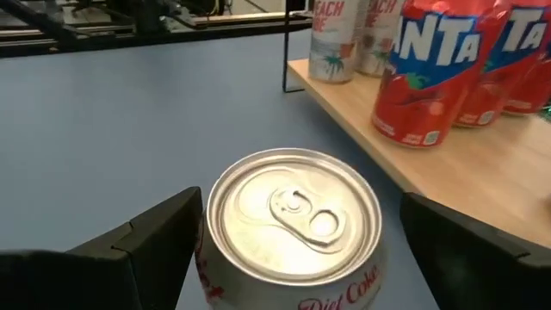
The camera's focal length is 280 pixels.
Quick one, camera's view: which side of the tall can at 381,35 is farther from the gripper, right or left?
Right.
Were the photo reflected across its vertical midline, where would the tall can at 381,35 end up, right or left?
Left.
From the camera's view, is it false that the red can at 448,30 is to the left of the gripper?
Yes.
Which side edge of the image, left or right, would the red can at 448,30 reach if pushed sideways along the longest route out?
Left.
